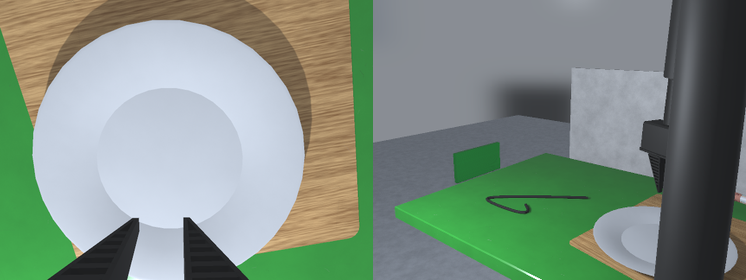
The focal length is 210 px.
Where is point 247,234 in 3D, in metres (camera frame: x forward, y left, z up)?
(0.209, -0.061, -0.096)

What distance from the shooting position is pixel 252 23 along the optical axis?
0.609 feet

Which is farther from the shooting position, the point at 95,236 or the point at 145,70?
the point at 95,236

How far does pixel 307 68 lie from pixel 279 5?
6.1 cm

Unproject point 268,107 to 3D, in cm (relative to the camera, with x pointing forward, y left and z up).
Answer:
(18.6, -7.4, 2.9)

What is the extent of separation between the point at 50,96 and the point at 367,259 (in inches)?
14.39

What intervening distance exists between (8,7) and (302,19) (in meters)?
0.26

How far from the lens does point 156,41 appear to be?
17.5 cm

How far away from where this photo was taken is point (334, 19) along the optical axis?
7.28 inches

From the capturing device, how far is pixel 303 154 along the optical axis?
19.0 cm

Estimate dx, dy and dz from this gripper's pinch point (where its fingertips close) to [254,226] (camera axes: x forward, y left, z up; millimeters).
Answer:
(97, -81, -42)

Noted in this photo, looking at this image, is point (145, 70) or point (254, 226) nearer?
point (145, 70)

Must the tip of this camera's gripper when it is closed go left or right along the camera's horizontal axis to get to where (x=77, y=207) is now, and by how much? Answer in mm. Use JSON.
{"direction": "left", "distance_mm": 94}

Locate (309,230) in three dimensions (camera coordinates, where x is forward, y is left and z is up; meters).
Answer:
(0.223, -0.132, -0.097)

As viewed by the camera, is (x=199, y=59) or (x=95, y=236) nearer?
(x=199, y=59)

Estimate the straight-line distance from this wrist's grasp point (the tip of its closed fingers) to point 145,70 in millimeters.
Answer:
132

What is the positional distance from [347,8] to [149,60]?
0.596 feet

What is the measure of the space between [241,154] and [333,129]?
0.09 m

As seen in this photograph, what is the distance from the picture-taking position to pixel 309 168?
8.29 inches

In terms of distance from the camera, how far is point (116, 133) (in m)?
0.20

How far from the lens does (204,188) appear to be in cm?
21.0

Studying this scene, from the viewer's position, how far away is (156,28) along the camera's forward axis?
171 millimetres

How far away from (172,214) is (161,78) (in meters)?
0.14

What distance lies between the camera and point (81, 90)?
0.18 m

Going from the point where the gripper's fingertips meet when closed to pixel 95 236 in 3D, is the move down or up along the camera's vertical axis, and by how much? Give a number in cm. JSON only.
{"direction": "down", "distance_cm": 5.3}
